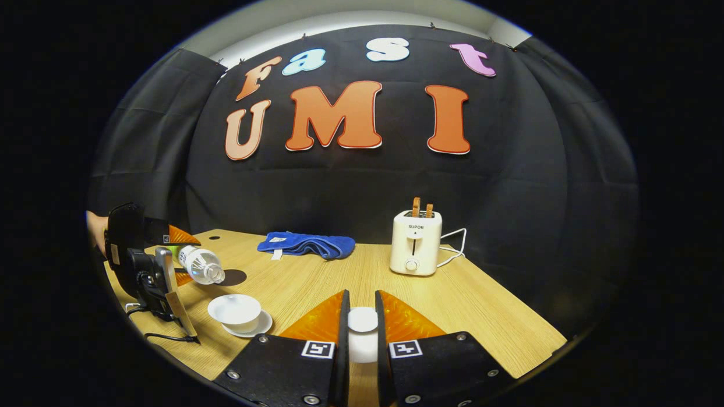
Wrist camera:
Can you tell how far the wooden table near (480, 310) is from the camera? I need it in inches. Roughly 9.1 inches.
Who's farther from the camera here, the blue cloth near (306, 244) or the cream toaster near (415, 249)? The blue cloth.
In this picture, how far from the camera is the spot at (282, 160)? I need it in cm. Roughly 67.4 centimetres.
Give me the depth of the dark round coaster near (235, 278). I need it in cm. Roughly 35.9 centimetres.
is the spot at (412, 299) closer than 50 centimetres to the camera Yes.
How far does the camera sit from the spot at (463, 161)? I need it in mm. Roughly 525 millimetres.
